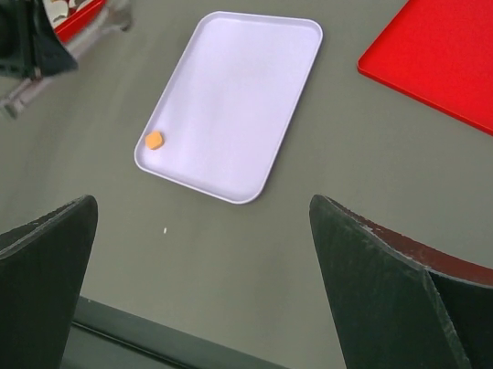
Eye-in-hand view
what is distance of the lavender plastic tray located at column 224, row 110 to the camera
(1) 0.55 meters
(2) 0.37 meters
1
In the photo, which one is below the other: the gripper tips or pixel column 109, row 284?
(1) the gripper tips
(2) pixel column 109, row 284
2
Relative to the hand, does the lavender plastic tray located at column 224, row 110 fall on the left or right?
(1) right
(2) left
1
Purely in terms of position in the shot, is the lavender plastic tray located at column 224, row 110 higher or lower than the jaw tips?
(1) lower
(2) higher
2
